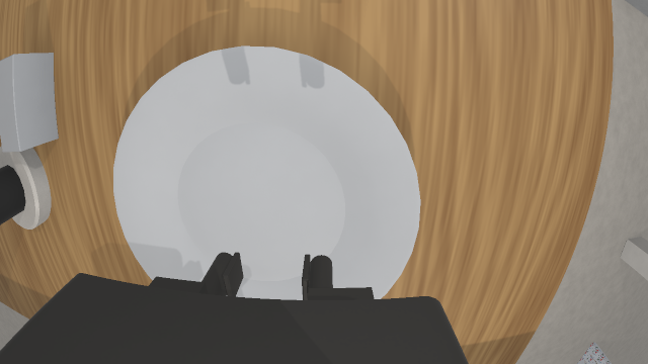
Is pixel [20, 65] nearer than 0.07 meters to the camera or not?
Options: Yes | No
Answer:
No
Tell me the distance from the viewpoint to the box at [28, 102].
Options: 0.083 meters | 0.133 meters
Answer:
0.133 meters
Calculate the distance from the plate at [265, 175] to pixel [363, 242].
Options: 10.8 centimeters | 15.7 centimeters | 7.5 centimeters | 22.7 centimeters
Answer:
7.5 centimeters
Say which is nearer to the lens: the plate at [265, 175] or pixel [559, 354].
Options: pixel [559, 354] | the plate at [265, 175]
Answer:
the plate at [265, 175]
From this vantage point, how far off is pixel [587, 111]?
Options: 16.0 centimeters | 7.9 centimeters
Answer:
16.0 centimeters
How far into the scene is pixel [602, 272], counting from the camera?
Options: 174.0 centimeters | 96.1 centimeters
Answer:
96.1 centimeters
